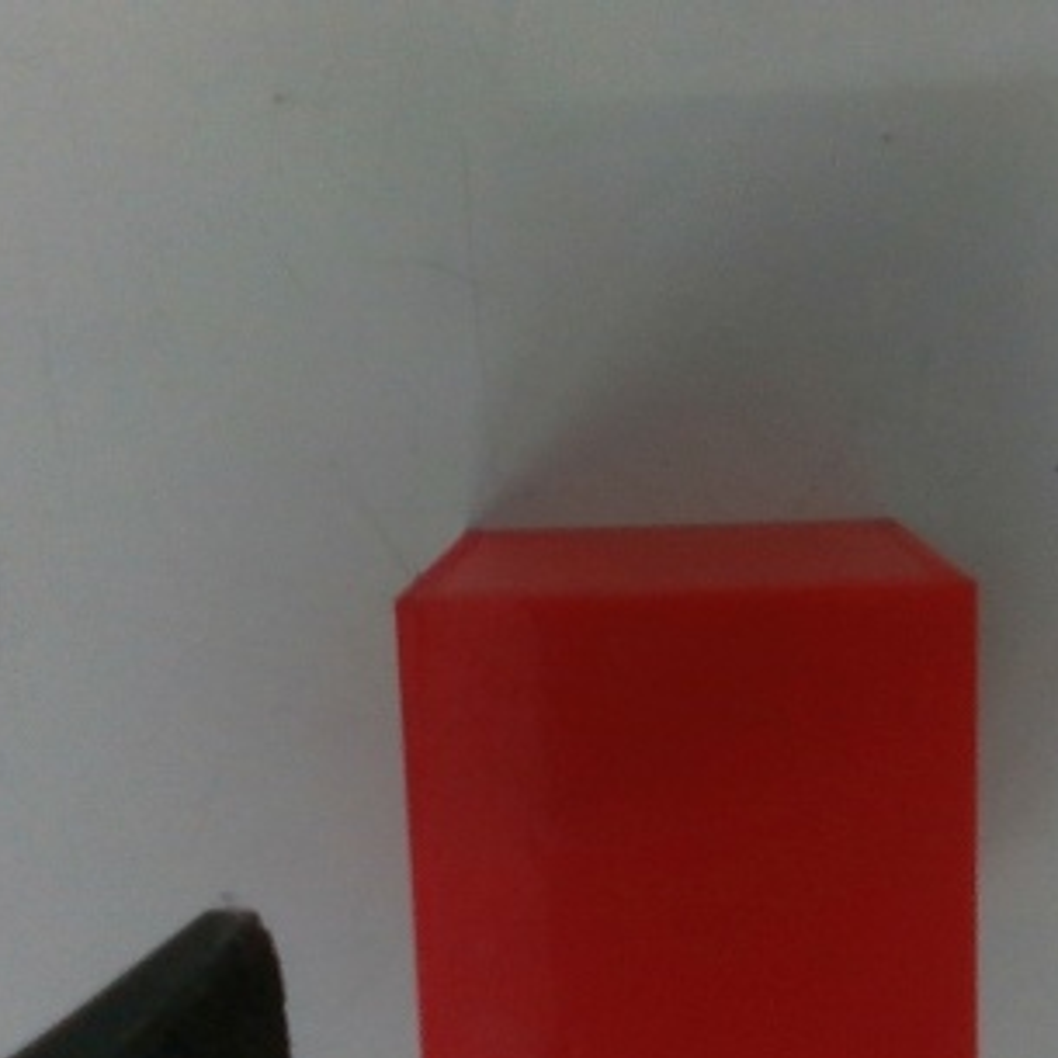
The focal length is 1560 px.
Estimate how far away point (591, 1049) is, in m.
0.133
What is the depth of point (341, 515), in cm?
17.2
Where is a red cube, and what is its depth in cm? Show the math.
Position in the image: (695, 834)
Edges: (412, 851), (976, 817)
Apparent span = √((976 - 412)² + (851 - 817)²) = 565 px
Actual span ≈ 4.7 cm
Depth = focal length × actual span / apparent span = 1560 × 4.7 / 565 = 13.0 cm
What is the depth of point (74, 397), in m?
0.169
